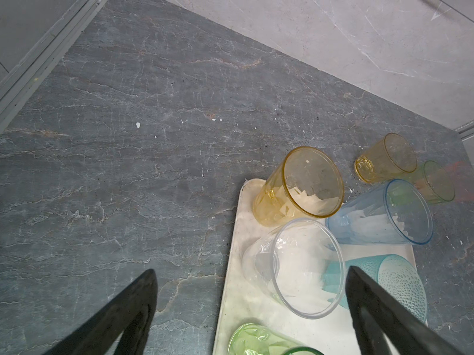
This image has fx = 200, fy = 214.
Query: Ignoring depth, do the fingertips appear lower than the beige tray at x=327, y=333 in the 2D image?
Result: No.
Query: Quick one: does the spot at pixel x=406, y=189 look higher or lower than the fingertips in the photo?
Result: The spot at pixel x=406, y=189 is higher in the photo.
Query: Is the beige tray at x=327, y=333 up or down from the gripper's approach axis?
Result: To aim directly at the beige tray at x=327, y=333, the end effector must shift, in its own frame, down.
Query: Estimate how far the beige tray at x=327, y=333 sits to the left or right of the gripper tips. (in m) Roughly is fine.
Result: Roughly 0.12 m to the right for the beige tray at x=327, y=333.
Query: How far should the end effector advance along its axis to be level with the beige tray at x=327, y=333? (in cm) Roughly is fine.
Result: I'd say 11 cm.
